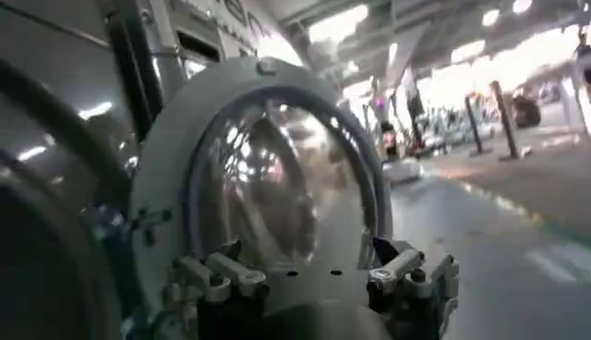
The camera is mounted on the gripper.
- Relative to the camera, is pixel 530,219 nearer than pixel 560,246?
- No
